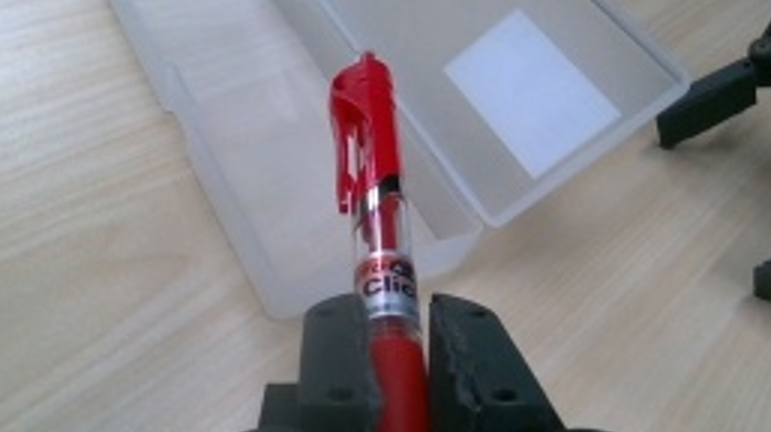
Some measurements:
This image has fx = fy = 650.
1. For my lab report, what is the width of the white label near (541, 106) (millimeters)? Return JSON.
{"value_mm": 30}
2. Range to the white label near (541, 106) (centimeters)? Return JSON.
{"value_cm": 20.6}
